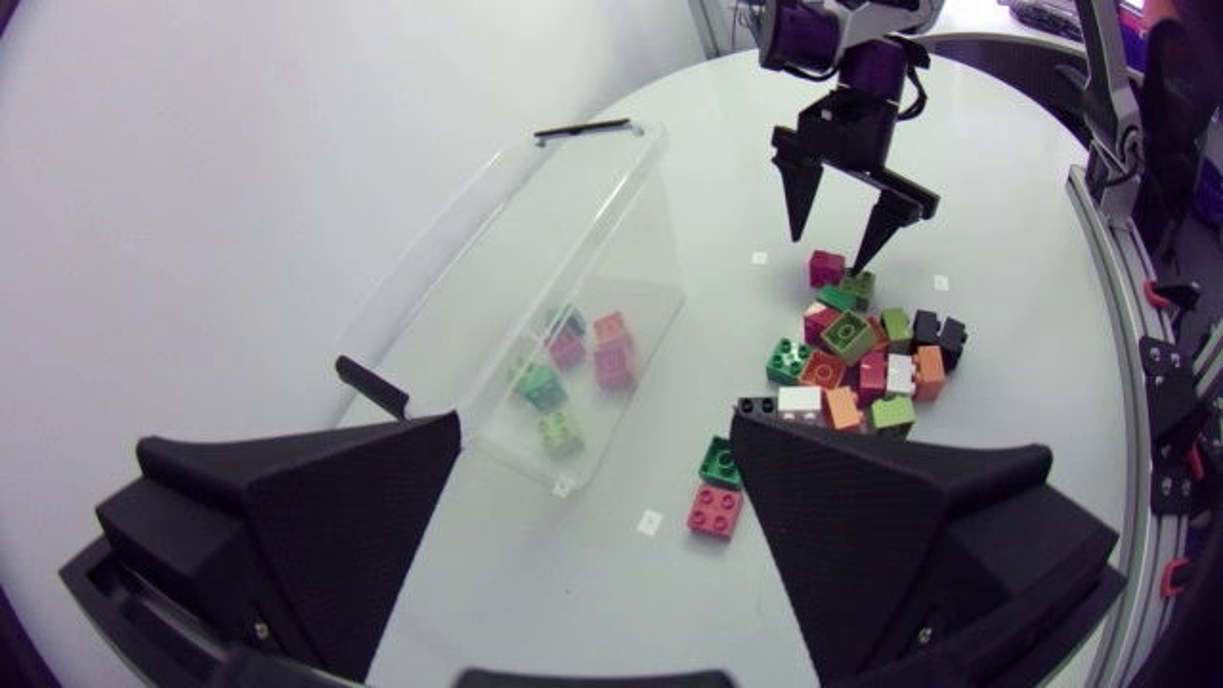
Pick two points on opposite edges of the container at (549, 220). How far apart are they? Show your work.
Actual size ≈ 23.3 cm
Edge pixels: (442, 212), (657, 348)
Apparent size = √((657 - 442)² + (348 - 212)²) = 254 px
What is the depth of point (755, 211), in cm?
47.7
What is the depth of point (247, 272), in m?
0.419
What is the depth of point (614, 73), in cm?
93.8
